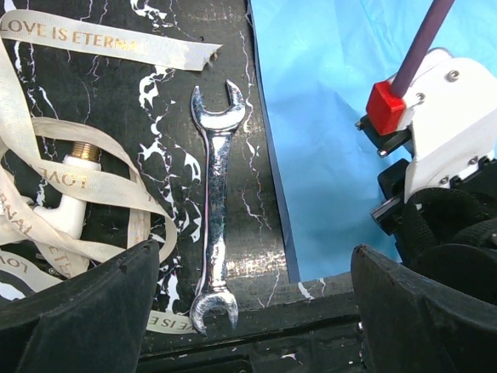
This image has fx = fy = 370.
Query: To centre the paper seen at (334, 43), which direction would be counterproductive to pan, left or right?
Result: left
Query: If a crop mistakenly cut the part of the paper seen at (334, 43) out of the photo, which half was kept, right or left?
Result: left
